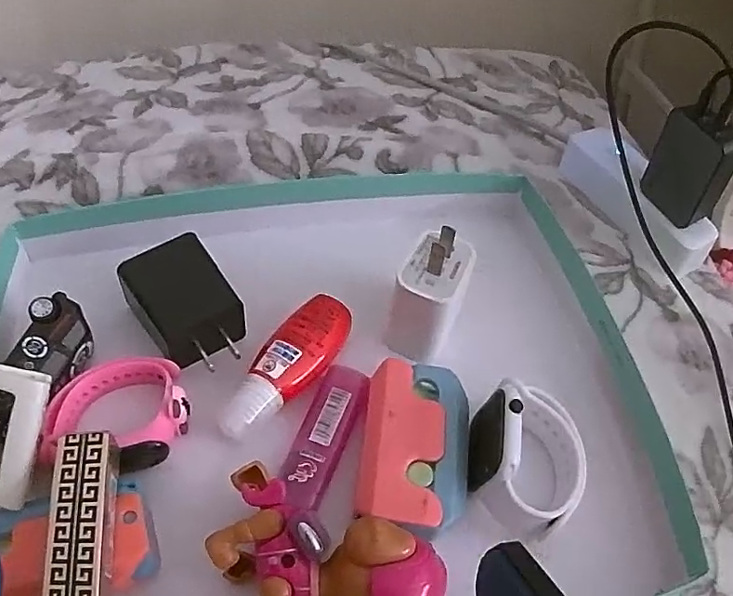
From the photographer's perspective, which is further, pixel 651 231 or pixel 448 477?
pixel 651 231

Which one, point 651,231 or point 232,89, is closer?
point 651,231

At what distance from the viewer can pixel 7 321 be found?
0.789ft

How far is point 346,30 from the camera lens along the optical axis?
1.717ft

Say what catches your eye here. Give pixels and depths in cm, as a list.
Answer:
- patterned bar (80,542): 15.0 cm
- teal tray (641,390): 23.1 cm
- toy dog (344,579): 16.2 cm

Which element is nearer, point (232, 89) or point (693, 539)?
point (693, 539)

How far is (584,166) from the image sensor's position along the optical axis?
35.8cm

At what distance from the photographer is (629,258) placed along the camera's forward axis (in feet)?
1.082

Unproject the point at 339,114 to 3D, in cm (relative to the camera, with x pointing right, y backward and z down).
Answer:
(-1.5, -39.6, -13.1)

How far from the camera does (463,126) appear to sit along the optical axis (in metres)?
0.401

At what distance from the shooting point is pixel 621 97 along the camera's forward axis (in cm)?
57.4

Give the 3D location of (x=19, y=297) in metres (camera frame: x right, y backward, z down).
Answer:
(-0.177, -0.256, -0.005)

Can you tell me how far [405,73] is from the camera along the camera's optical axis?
17.64 inches

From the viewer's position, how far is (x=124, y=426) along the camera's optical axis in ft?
0.715

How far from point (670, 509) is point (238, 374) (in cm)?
19.7

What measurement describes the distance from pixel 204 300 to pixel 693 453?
244 millimetres

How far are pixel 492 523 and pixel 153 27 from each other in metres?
0.511

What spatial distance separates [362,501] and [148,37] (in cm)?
49.1
